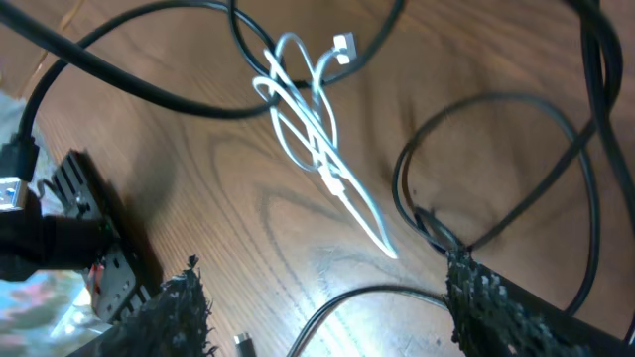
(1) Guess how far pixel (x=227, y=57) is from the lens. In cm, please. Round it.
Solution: ~43 centimeters
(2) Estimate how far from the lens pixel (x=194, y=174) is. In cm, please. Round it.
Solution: ~40 centimeters
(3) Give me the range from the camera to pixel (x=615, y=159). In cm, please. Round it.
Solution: ~22 centimeters
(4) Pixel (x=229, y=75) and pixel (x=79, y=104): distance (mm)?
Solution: ~360 millimeters
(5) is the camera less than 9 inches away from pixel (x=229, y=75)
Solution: no
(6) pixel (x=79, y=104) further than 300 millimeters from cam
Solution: yes
